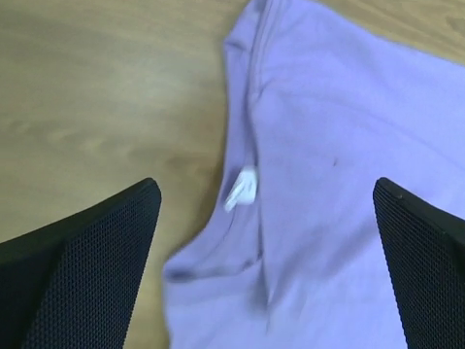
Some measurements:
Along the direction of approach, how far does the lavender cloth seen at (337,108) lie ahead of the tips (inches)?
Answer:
5.0
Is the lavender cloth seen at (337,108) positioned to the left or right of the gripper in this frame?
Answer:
right
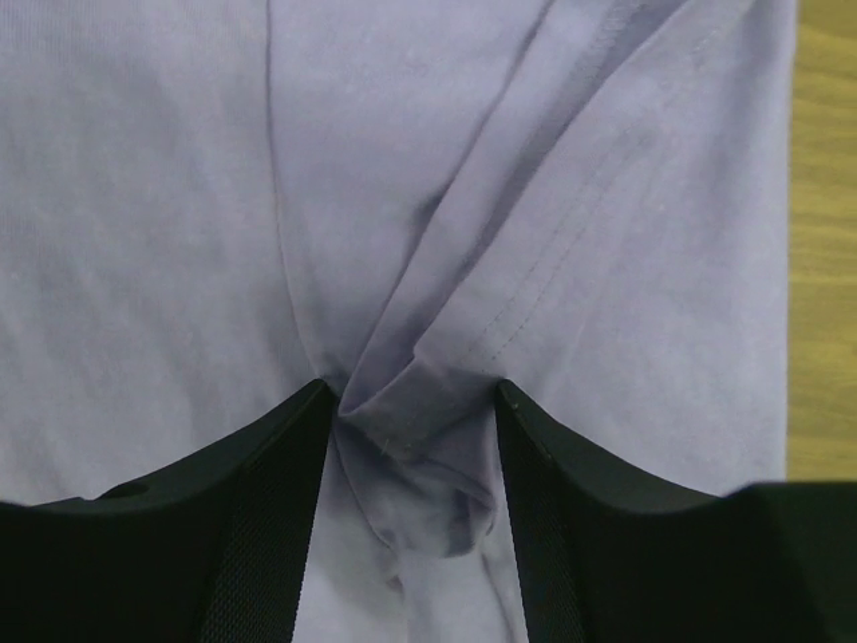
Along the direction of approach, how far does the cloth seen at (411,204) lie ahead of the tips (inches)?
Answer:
1.2
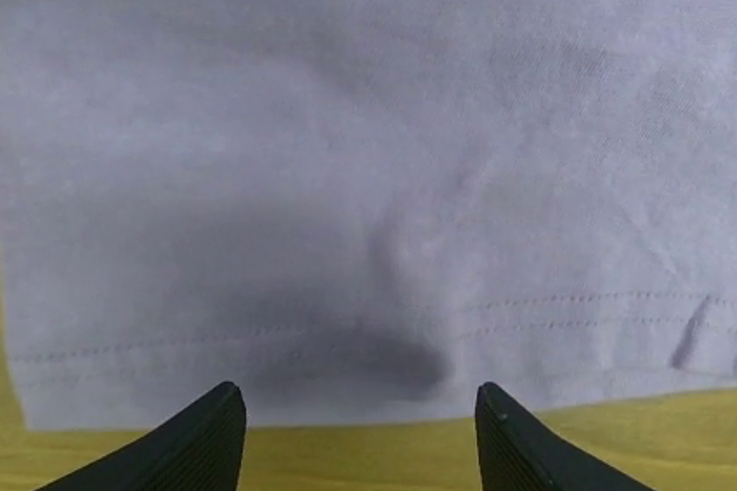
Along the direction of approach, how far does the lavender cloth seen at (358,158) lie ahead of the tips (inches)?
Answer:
1.4
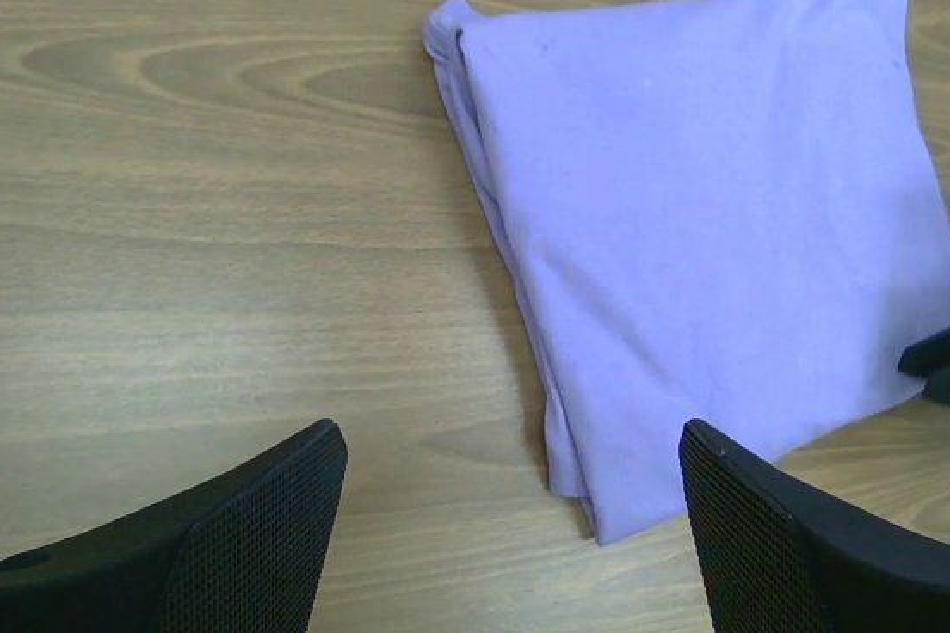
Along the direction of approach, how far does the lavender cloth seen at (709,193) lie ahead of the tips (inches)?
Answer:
6.5
